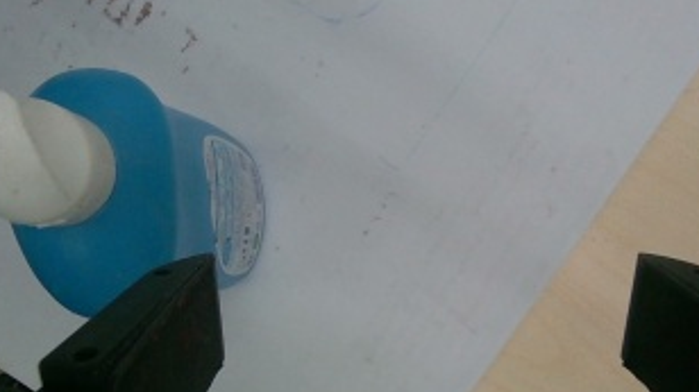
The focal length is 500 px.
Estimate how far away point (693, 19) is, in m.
0.322
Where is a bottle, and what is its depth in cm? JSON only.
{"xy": [119, 182], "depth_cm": 14.4}
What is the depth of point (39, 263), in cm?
14.9
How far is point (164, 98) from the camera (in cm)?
31.3
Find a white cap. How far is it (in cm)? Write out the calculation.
Pixel: (39, 155)
Edge pixels: (36, 100), (36, 225)
Size in the image = 225 − 100 = 125 px
Real size ≈ 3.1 cm
Depth = focal length × real size / size in the image = 500 × 3.1 / 125 = 12.4 cm
